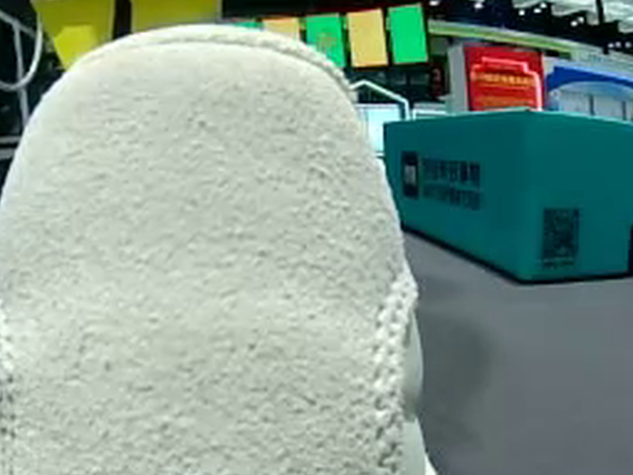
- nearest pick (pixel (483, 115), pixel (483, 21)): Pixel (483, 115)
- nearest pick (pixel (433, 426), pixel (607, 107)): Pixel (433, 426)
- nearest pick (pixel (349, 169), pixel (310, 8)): Pixel (349, 169)
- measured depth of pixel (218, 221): 7.3 centimetres
